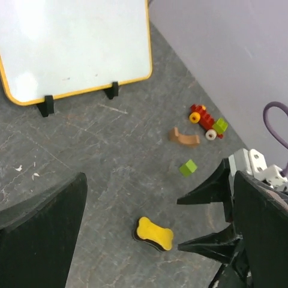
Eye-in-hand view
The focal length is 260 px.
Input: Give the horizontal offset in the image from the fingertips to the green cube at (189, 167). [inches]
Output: 2.5 inches right
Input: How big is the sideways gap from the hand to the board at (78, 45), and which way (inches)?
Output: 5.8 inches left
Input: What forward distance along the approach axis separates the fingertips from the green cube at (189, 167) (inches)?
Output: roughly 9.6 inches
